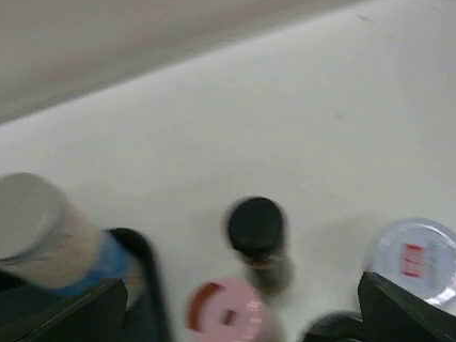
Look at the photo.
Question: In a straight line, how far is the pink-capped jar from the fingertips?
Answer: 10.5 centimeters in a straight line.

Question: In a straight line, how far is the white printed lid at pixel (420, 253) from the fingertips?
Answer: 15.4 centimeters in a straight line.

